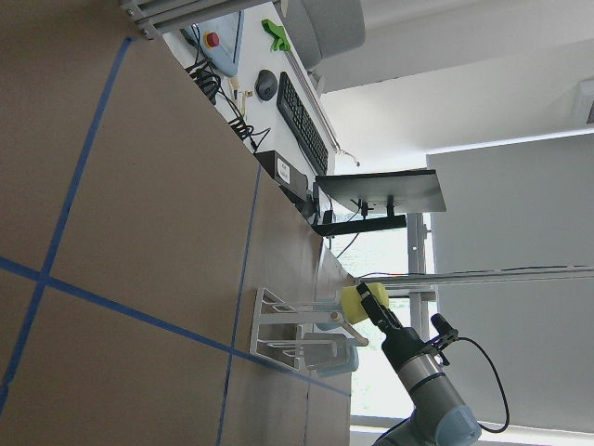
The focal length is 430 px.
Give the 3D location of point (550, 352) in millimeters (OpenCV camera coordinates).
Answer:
(1340, 672, 2276)

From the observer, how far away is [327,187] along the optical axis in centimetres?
122.5

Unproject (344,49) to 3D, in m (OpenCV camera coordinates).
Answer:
(0.243, -0.902, 2.217)

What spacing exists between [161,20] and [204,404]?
1.865 feet

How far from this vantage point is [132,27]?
594 mm

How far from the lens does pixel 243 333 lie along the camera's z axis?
80.9cm

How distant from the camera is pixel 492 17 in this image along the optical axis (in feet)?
7.312

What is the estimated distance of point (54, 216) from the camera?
460mm

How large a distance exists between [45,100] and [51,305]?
21.8cm

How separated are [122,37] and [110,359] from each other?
41.6cm

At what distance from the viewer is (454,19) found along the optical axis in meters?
2.306

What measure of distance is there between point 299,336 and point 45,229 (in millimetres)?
700

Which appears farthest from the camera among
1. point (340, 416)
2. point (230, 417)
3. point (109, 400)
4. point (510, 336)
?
point (510, 336)

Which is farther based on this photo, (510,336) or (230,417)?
(510,336)

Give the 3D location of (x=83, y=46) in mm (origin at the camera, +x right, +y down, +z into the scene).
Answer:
(-256, -213, 515)

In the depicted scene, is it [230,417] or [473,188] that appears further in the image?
[473,188]

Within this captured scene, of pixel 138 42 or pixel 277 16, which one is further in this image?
pixel 277 16

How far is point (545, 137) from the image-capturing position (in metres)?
2.679

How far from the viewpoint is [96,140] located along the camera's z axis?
52.2 centimetres

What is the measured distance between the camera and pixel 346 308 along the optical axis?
31.81 inches

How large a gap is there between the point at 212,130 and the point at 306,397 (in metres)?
0.687

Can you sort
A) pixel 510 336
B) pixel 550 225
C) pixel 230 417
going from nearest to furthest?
pixel 230 417
pixel 510 336
pixel 550 225

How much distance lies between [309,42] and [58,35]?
72.03 inches
